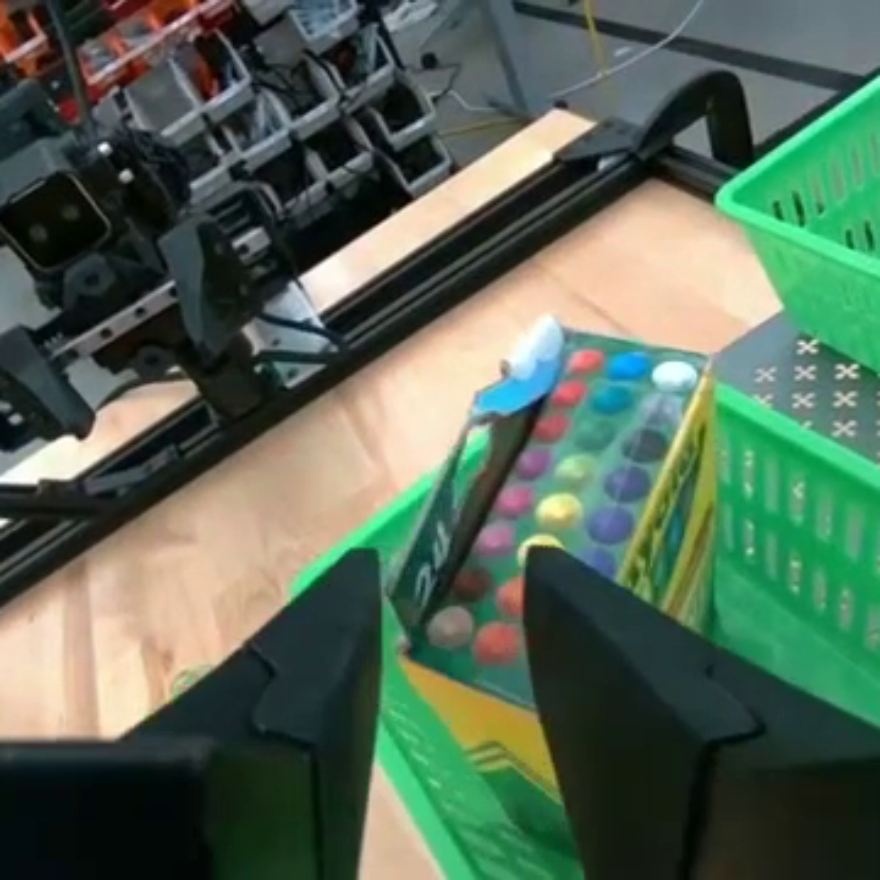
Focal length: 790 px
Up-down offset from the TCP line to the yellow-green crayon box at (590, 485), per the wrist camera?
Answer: 7 millimetres up.
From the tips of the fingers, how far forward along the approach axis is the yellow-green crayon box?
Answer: 17 millimetres.
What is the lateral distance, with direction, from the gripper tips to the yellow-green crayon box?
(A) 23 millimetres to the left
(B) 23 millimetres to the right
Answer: B
